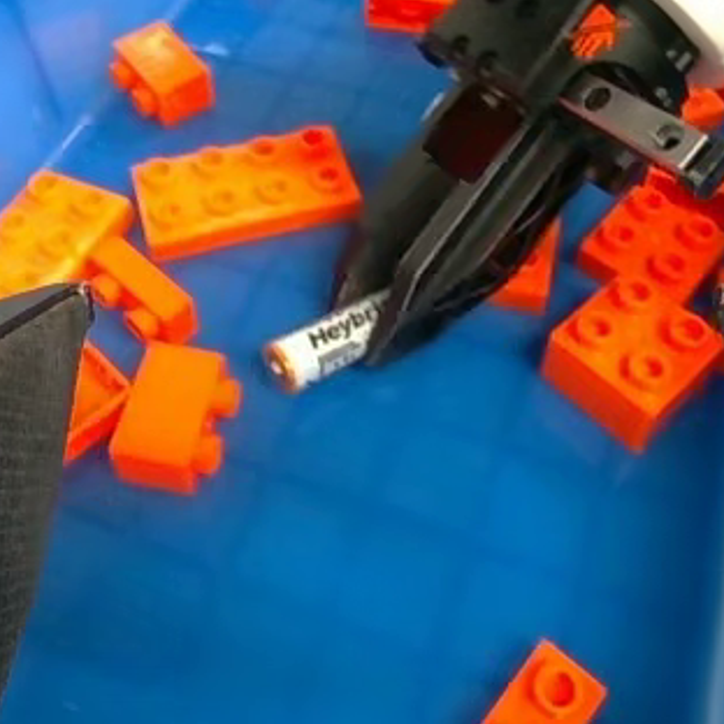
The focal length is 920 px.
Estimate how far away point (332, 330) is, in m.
0.222
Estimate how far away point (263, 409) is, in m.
0.223
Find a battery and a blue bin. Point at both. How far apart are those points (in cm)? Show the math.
Battery: at (326, 346), depth ≈ 22.0 cm
Blue bin: at (309, 625), depth ≈ 19.2 cm
Gap across the image ≈ 5.6 cm
Depth gap = 22.0 − 19.2 = 2.8 cm
Distance = √(gap across the image² + depth gap²) = √(5.6² + 2.8²) = 6.3 cm
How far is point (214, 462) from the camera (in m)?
0.207
